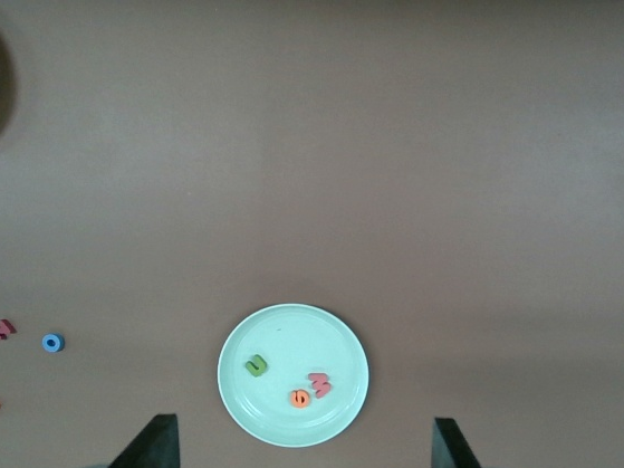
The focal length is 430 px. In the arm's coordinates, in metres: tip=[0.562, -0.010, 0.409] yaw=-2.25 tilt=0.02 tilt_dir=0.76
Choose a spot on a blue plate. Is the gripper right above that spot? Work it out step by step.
Blue plate: pixel (301, 341)
Going straight down, the gripper lands at: (333, 280)
Error right in the image ≈ -0.044 m
Error up in the image ≈ -0.081 m
Image right, in the arm's axes = (cos(yaw), sin(yaw)) = (cos(-2.25), sin(-2.25)) = (-0.628, -0.778)
Image up, in the arm's axes = (-sin(yaw), cos(yaw)) = (0.778, -0.628)
Move = error right × image right + error up × image up = -0.044 × (-0.628, -0.778) + (-0.081) × (0.778, -0.628) = (-0.035, 0.085) m
New position = tip + move = (0.562, -0.010) + (-0.035, 0.085) = (0.527, 0.075) m
Length of the move = √((-0.035)² + 0.085²) = 0.092 m
Lined up (within 0.02 m)? 0.092 ≥ 0.02, so no
